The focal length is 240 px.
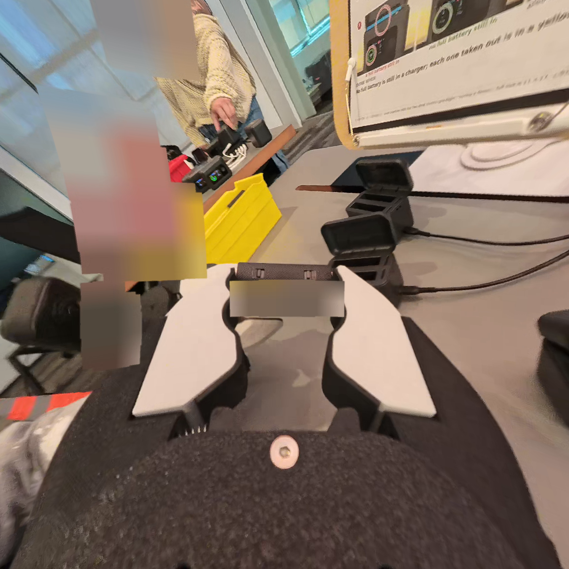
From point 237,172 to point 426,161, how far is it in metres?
0.476

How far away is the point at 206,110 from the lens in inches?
45.91

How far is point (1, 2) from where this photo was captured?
2337 mm

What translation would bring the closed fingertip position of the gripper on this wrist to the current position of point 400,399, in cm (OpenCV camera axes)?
(3.0, 3.9, -8.1)

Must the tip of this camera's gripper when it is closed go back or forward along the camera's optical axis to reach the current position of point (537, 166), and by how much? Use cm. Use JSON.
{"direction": "forward", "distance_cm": 12.4}

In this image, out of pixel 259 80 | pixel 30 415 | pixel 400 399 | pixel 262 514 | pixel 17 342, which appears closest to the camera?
pixel 262 514

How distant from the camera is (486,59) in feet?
0.630

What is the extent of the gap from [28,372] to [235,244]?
3038mm

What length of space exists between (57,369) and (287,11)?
5651mm

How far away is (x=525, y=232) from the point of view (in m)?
0.234

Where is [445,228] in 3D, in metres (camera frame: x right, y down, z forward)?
(0.193, -0.067, 0.287)

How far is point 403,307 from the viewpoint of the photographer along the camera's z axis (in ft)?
0.832

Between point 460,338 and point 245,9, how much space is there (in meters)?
4.530

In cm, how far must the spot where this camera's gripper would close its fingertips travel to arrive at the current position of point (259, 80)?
464.9

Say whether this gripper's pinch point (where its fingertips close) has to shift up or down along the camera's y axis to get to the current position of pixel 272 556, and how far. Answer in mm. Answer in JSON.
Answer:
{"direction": "down", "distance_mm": 51}

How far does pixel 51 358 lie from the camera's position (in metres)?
2.958

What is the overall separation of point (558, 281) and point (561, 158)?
0.546 feet

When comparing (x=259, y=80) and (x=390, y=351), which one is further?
(x=259, y=80)

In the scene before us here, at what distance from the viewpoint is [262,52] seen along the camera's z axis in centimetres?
331.6

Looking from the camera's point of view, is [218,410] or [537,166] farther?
[537,166]

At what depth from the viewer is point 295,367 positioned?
11.00 inches

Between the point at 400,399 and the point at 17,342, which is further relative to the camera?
the point at 17,342

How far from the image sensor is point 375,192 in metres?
0.325

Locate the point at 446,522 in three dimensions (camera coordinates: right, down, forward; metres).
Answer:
(0.028, 0.040, 0.041)

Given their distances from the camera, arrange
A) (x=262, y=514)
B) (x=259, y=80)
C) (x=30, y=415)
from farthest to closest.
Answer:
(x=259, y=80) > (x=30, y=415) > (x=262, y=514)

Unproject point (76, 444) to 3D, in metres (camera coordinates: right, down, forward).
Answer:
(-0.047, 0.036, 0.054)

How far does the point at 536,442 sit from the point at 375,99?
0.356 metres
